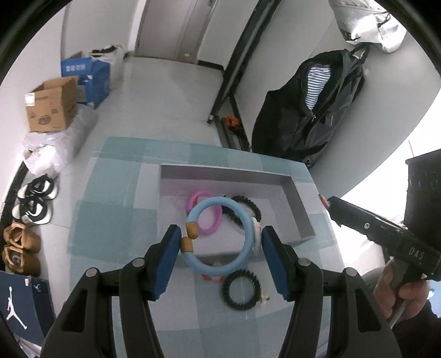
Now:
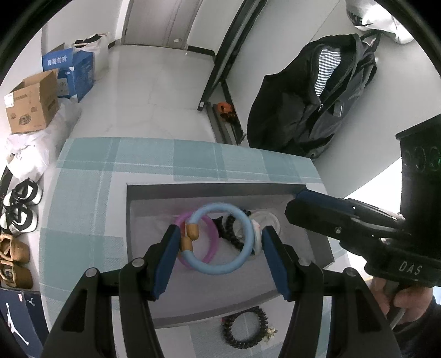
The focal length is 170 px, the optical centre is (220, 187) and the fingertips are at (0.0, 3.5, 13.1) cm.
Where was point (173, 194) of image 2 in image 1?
[194, 177]
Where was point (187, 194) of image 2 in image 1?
[202, 177]
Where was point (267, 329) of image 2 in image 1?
[260, 295]
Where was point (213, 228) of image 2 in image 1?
[219, 206]
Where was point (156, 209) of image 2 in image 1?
[179, 188]
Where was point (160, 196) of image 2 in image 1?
[183, 177]
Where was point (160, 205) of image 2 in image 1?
[182, 185]
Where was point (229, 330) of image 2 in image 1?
[227, 290]
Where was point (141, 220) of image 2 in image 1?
[164, 198]
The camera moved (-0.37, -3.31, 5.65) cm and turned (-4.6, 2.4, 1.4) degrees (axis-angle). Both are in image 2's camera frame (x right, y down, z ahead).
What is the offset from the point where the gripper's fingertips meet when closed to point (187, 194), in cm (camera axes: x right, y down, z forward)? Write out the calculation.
Match in image 1: (202, 177)
Lens distortion: small
Corrected for the turn = (202, 177) rotated by (4.6, -2.4, -1.4) degrees = (194, 164)
Disparity in y = 164 − 194 = -30 px
Pixels from centre = 164 − 187 = -23 px
Depth = (focal length × move down − pixels from centre × move ahead) / disparity = (170 × (-3.31) − (-23) × 5.65) / (-30) = (-562.7 − (-129.95)) / (-30) = -432.75 / (-30) = 14.4 cm
Right of the camera = (x − centre x) × depth / focal length = (187 − 220) × 14.4 / 170 = -2.8 cm
Down from the camera = (y − centre y) × depth / focal length = (194 − 187) × 14.4 / 170 = 0.6 cm
From the fingertips = (right, down, depth) − fingertips = (-2.8, 0.6, 14.4) − (0.0, 3.5, 13.1) = (-2.8, -2.9, 1.3) cm
Is that point where the fingertips would close? no
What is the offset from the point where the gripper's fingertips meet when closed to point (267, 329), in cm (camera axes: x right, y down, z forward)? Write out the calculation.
Match in image 1: (260, 295)
Lens distortion: too large to triangulate
Depth by eye ≈ 12.8 cm
Right of the camera ≈ 5.0 cm
Down from the camera ≈ 15.0 cm
From the fingertips = (right, down, depth) − fingertips = (5.0, 15.0, 12.8) − (0.0, 3.5, 13.1) = (5.0, 11.5, -0.3) cm
Is that point where the fingertips would close? no
